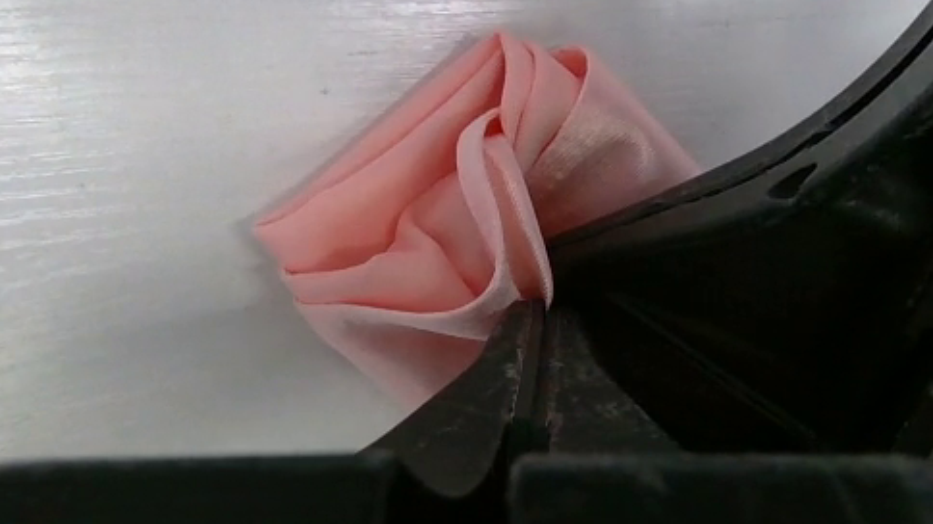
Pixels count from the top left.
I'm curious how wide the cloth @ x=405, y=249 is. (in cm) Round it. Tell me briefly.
Edge to edge, the cloth @ x=405, y=249 spans 5 cm.
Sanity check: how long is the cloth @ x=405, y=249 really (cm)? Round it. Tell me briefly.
Physically, the cloth @ x=405, y=249 is about 8 cm in length.
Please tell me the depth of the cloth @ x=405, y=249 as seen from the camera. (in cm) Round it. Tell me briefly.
The depth of the cloth @ x=405, y=249 is 15 cm.
